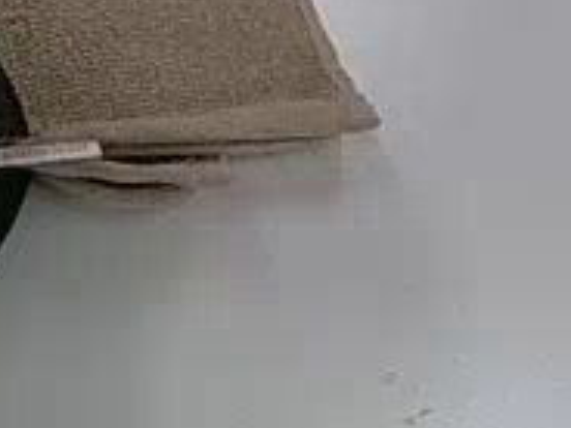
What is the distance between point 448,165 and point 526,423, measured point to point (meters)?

0.093

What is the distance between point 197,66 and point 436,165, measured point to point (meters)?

0.098

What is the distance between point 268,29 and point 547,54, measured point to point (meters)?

0.140

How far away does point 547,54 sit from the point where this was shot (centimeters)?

30.8

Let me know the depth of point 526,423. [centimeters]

22.8

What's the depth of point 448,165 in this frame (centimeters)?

26.1

